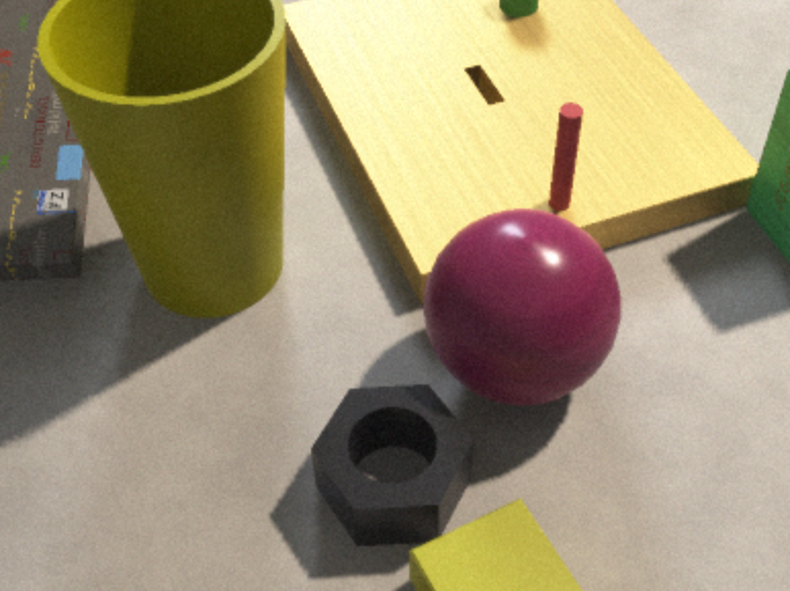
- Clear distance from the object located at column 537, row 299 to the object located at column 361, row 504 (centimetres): 0.7 cm
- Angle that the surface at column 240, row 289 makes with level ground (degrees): 84 degrees
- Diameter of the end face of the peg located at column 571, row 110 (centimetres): 0.7 cm
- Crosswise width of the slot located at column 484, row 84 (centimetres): 0.7 cm
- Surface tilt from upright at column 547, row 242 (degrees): 80 degrees
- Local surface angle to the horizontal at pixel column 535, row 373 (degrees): 80 degrees
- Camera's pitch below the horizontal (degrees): 50 degrees
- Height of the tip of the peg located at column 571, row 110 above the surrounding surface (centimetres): 4.0 cm
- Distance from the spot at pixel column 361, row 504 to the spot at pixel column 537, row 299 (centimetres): 7.1 cm
